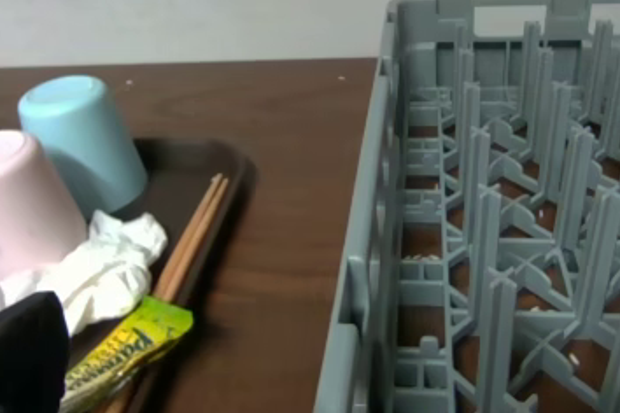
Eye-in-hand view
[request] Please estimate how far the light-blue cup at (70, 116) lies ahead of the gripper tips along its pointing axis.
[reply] 26.3 centimeters from the fingertips.
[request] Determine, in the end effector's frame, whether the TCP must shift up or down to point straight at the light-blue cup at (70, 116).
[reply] It's down in the gripper's frame.
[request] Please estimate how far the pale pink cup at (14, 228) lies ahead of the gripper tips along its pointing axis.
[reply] 19.1 centimeters from the fingertips.
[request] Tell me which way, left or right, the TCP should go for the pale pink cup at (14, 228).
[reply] It's left for the pale pink cup at (14, 228).
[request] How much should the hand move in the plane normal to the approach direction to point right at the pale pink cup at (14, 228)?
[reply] It's 19.6 centimeters left and 10.9 centimeters down in the gripper's frame.
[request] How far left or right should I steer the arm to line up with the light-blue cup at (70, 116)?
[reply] I'd say 19.0 centimeters left.
